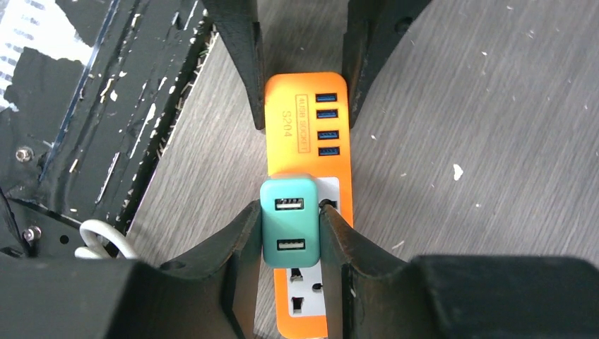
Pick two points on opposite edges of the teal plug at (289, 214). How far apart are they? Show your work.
Actual size ~ 4.0 cm
Edge pixels: (288, 177), (292, 267)
Apparent size = sqrt((292 - 288)**2 + (267 - 177)**2) = 90 px
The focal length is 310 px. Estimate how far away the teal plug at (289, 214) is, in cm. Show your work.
Depth = focal length * actual size / apparent size = 310 * 4.0 / 90 = 13.8 cm
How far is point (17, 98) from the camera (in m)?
0.207
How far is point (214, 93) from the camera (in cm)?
21.0
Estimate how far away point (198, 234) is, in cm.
21.3
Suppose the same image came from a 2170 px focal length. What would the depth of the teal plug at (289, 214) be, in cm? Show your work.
Depth = focal length * actual size / apparent size = 2170 * 4.0 / 90 = 96.4 cm
